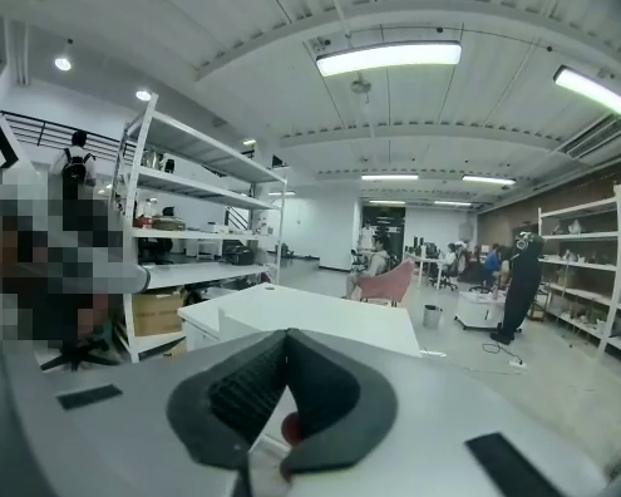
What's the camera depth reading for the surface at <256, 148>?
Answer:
I'd say 2.9 m.
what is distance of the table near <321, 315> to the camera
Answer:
Roughly 0.8 m from the viewpoint.
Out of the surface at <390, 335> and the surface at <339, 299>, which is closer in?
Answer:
Should be the surface at <390, 335>.
